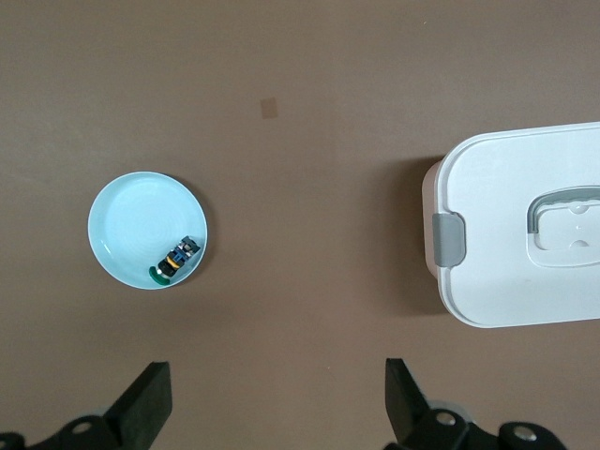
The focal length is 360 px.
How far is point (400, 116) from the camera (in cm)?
55.6
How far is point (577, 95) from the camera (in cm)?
55.2
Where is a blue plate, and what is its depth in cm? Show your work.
Position in the image: (144, 211)
Edge pixels: (88, 230), (206, 230)
Span in the image = 206 - 88 = 118 px
Physical span ≈ 18.4 cm
Distance = focal length * physical span / span in the image = 360 * 18.4 / 118 = 56.1 cm
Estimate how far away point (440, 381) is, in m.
0.616
